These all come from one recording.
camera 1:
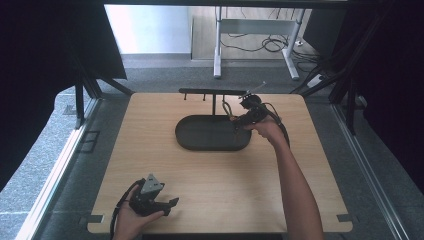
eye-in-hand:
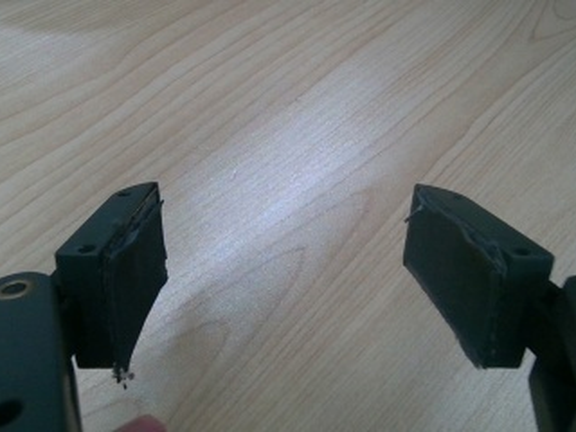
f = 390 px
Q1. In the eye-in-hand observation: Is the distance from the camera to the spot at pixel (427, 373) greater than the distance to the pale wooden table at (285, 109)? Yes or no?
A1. No.

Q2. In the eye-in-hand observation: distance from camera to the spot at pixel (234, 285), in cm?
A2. 14.3

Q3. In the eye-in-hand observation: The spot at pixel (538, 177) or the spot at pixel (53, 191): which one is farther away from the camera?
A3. spot at pixel (538, 177)

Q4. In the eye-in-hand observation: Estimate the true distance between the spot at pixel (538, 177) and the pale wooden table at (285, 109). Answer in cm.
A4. 11.7

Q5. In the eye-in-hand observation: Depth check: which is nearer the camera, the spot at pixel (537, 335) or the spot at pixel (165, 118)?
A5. spot at pixel (537, 335)

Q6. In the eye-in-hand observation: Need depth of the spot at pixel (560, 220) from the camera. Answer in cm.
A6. 17.3

